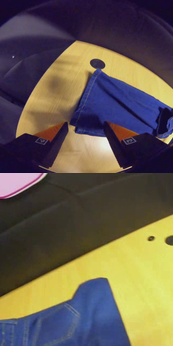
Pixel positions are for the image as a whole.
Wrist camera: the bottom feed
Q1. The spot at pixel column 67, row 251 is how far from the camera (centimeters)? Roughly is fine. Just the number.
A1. 58

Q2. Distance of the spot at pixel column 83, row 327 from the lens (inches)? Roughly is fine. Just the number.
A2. 13

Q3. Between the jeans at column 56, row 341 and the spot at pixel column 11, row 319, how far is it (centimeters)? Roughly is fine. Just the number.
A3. 16

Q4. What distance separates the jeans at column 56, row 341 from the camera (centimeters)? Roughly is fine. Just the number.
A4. 33

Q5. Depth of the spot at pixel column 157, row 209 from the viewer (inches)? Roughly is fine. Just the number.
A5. 23

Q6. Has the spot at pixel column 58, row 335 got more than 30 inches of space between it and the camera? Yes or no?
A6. no

